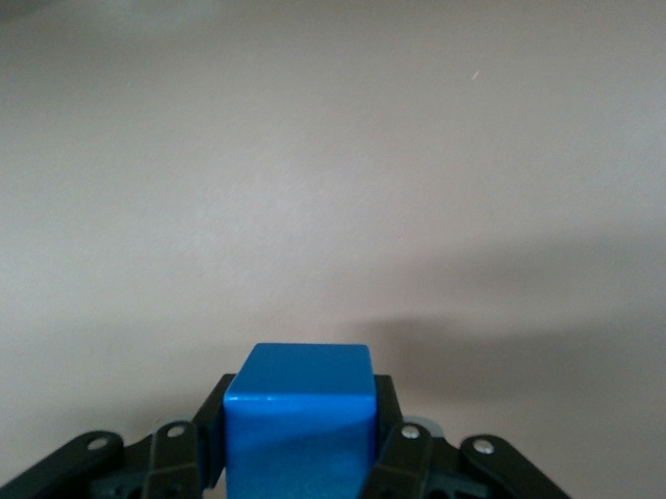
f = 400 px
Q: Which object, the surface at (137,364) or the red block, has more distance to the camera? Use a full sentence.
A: I can't answer that: there isn't a red block in the photo.
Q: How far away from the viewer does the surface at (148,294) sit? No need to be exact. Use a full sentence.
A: Seen from the camera, the surface at (148,294) lies at a depth of 30 cm.
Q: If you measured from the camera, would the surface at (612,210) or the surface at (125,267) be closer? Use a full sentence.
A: In the depth comparison of the surface at (612,210) and the surface at (125,267), the closer one is the surface at (612,210).
